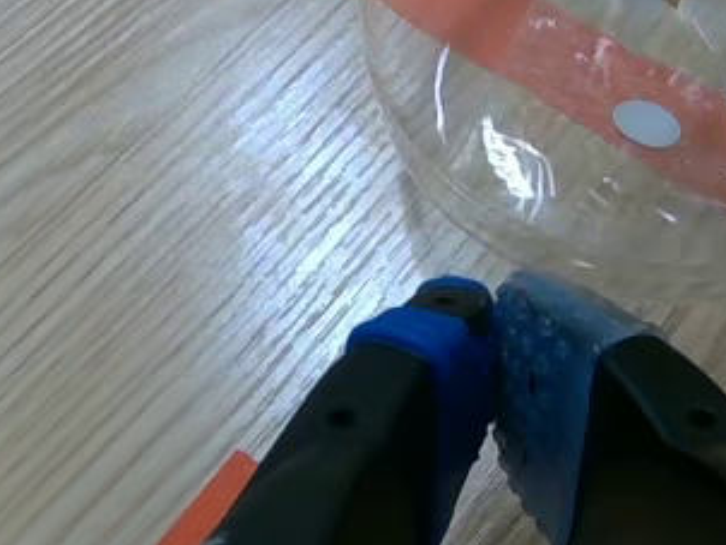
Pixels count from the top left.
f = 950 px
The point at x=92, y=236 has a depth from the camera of 17 cm.
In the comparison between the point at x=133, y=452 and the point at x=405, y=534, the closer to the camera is the point at x=405, y=534.
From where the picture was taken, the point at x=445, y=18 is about 18 cm away.
